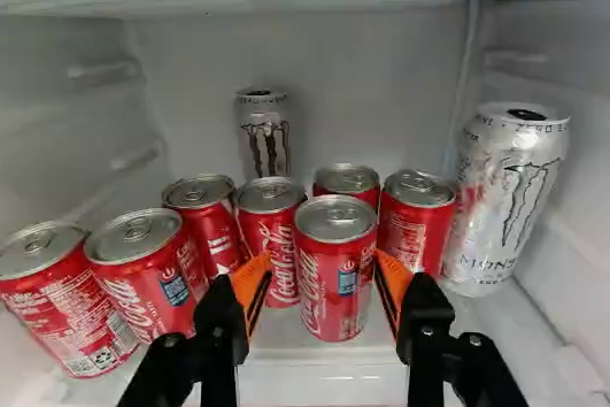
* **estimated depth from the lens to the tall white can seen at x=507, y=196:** 18.9 centimetres.
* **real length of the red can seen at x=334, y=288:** 10.4 centimetres.
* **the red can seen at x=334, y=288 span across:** 4.7 centimetres.
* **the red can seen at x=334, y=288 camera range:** 17.7 centimetres.
